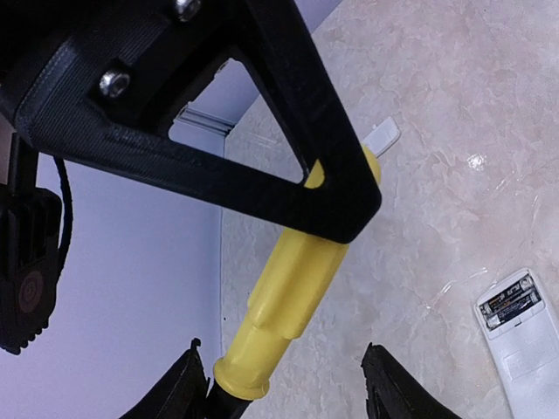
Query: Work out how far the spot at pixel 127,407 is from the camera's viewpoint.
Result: 43.4 cm
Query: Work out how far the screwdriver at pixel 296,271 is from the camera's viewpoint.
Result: 7.9 cm
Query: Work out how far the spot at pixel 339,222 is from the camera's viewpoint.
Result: 7.4 cm
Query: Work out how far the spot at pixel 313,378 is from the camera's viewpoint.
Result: 33.1 cm
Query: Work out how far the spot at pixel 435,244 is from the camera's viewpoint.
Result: 24.6 cm
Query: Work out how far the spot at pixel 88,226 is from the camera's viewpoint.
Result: 53.6 cm
